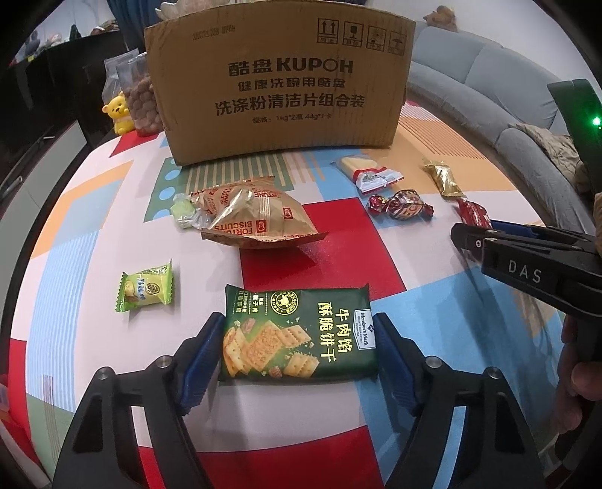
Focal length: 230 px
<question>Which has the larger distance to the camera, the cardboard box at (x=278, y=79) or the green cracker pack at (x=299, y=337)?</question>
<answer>That's the cardboard box.</answer>
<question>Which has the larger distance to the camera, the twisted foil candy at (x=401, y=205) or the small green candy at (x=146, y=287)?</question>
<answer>That's the twisted foil candy.</answer>
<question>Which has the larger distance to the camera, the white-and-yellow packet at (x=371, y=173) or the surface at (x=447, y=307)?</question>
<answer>That's the white-and-yellow packet at (x=371, y=173).</answer>
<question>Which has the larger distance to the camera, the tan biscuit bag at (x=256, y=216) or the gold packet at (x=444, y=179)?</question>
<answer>That's the gold packet.</answer>
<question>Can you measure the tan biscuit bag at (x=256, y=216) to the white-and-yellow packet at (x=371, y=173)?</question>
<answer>That's roughly 11.5cm.</answer>
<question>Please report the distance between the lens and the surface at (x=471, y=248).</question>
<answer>12.5cm or so.</answer>
